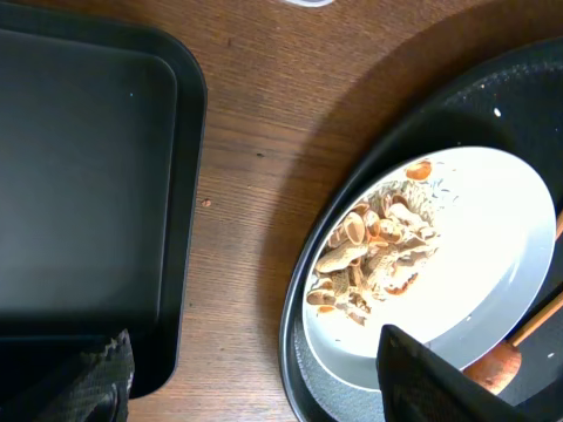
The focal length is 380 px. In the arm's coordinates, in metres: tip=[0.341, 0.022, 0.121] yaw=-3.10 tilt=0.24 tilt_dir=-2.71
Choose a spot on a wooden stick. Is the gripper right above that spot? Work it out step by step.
Wooden stick: pixel (519, 339)
Going straight down, the gripper lands at: (206, 188)
Error right in the picture ≈ 0.259 m
Error up in the picture ≈ -0.149 m
Picture right, in the arm's axes = (cos(yaw), sin(yaw)) = (cos(-3.10), sin(-3.10)) = (-0.999, -0.042)
Picture up, in the arm's axes = (-sin(yaw), cos(yaw)) = (0.042, -0.999)
Move = error right × picture right + error up × picture up = 0.259 × (-0.999, -0.042) + (-0.149) × (0.042, -0.999) = (-0.265, 0.138) m
New position = tip + move = (0.341, 0.022) + (-0.265, 0.138) = (0.076, 0.160) m
Length of the move = √((-0.265)² + 0.138²) = 0.299 m
Lined up (within 0.02 m)? 0.299 ≥ 0.02, so no
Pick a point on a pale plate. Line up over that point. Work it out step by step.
Pale plate: pixel (466, 300)
Going straight down, the gripper lands at: (206, 188)
Error right in the picture ≈ 0.195 m
Error up in the picture ≈ -0.101 m
Picture right, in the arm's axes = (cos(yaw), sin(yaw)) = (cos(-3.10), sin(-3.10)) = (-0.999, -0.042)
Picture up, in the arm's axes = (-sin(yaw), cos(yaw)) = (0.042, -0.999)
Move = error right × picture right + error up × picture up = 0.195 × (-0.999, -0.042) + (-0.101) × (0.042, -0.999) = (-0.199, 0.093) m
New position = tip + move = (0.341, 0.022) + (-0.199, 0.093) = (0.142, 0.115) m
Length of the move = √((-0.199)² + 0.093²) = 0.220 m
Lined up to begin with (within 0.02 m)? 0.220 ≥ 0.02, so no
